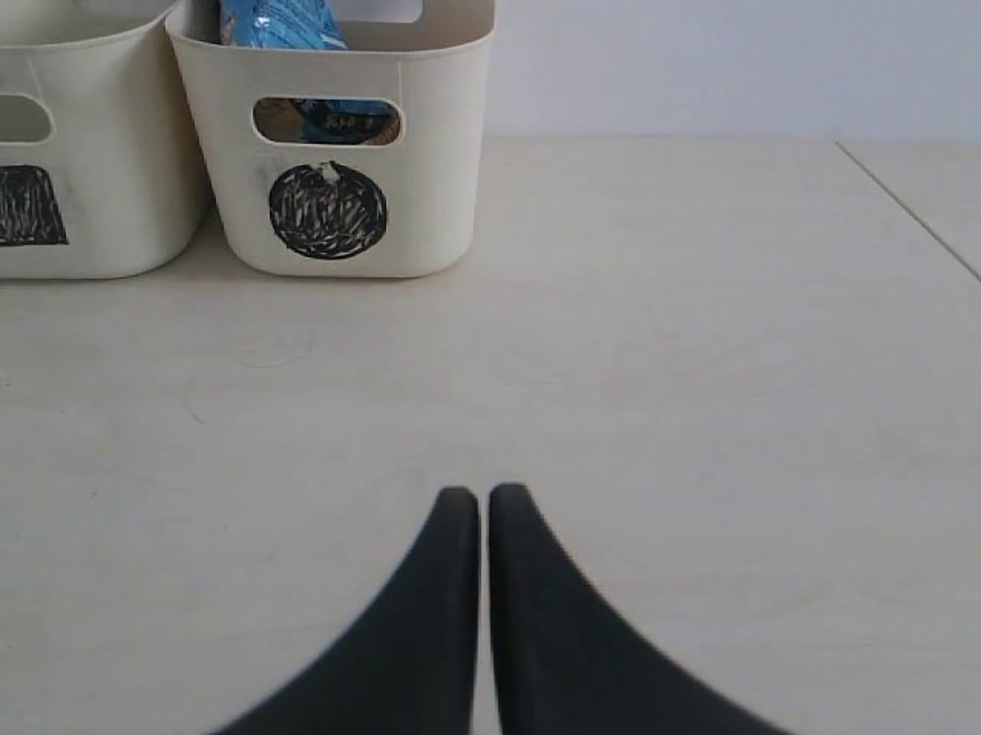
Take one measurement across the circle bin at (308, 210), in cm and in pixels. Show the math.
Actual size ~ 15.6 cm
Opposite edges: (200, 138), (482, 138)
Apparent size = 482 - 200 = 282 px
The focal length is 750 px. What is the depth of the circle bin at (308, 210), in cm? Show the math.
Distance from the camera = focal length * actual size / apparent size = 750 * 15.6 / 282 = 41.5 cm
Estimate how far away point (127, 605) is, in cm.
28.5
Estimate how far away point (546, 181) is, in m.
0.596
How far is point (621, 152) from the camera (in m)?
0.648
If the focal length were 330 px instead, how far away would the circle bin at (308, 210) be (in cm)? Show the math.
Distance from the camera = focal length * actual size / apparent size = 330 * 15.6 / 282 = 18.3 cm
